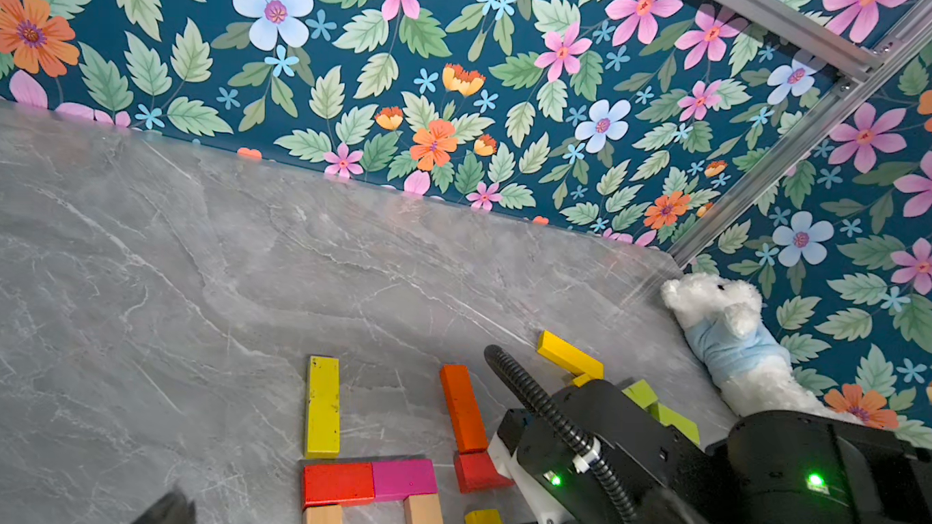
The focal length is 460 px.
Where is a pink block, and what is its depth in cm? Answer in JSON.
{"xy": [404, 477], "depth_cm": 41.2}
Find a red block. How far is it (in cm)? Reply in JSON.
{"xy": [341, 483], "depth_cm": 38.7}
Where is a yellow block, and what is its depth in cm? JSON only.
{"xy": [322, 383], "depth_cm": 43.9}
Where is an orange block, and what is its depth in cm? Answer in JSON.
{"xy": [468, 426], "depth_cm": 47.5}
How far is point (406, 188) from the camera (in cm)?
73.8
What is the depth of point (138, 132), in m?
0.58
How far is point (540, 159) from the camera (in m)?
0.74
